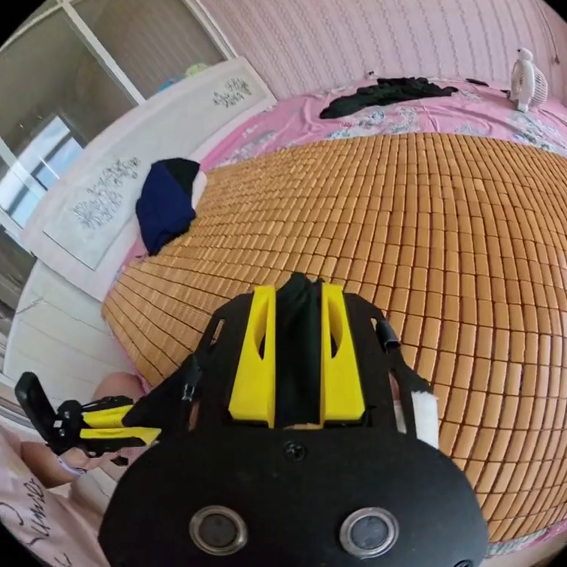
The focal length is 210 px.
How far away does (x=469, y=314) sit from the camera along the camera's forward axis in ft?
0.661

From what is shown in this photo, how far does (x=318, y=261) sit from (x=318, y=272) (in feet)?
0.075

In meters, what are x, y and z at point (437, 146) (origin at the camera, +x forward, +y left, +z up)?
(0.371, -0.381, 0.347)

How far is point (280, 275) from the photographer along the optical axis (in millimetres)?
374

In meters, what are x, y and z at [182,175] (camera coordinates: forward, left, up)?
(0.738, 0.415, 0.439)

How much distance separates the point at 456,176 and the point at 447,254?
21.4 centimetres

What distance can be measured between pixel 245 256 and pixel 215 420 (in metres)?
0.416

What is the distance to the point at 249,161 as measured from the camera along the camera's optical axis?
2.565 feet

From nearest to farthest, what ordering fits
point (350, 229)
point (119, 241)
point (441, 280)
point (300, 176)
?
point (441, 280) < point (350, 229) < point (300, 176) < point (119, 241)

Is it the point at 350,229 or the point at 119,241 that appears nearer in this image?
the point at 350,229

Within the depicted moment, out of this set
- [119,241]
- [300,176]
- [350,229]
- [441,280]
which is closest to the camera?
[441,280]

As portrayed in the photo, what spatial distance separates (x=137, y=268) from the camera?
2.474 feet

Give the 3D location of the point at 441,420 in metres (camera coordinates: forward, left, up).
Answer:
(0.164, -0.178, -0.157)

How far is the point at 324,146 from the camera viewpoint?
587 mm

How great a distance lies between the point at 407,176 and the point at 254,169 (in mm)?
540

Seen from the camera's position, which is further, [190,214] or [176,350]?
[190,214]

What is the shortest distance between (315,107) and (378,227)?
100.1cm

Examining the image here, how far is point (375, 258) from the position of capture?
30.7 centimetres

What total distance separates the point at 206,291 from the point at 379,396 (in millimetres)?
445

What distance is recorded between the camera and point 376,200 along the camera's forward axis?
368 mm

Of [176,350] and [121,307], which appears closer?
[176,350]

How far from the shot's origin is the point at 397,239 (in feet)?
0.998

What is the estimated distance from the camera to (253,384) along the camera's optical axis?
0.217 feet
